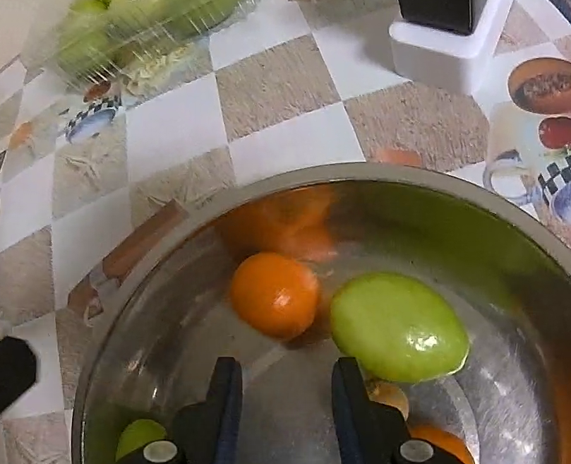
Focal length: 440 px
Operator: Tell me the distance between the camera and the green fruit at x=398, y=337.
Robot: ~14.1 cm
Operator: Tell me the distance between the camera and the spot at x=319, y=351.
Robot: ~18.1 cm
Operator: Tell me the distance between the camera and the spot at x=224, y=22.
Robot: ~27.4 cm
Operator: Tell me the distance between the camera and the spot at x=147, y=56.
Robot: ~29.3 cm
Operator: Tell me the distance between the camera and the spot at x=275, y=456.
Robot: ~17.0 cm
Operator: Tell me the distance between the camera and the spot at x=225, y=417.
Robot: ~8.9 cm
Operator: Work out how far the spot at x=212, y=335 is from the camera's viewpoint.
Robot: ~19.6 cm
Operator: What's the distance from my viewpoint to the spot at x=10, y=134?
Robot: ~32.7 cm
